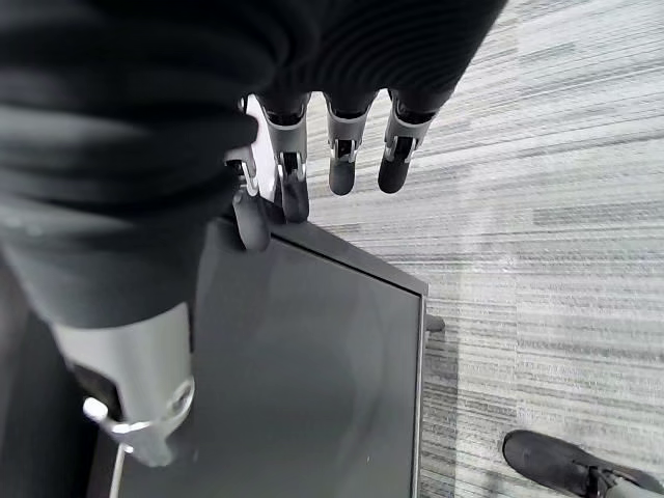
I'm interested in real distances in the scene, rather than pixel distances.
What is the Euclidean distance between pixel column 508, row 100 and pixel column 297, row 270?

around 64.1cm

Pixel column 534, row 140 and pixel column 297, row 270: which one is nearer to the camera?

pixel column 297, row 270

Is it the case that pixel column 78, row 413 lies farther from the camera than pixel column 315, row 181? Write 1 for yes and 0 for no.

0

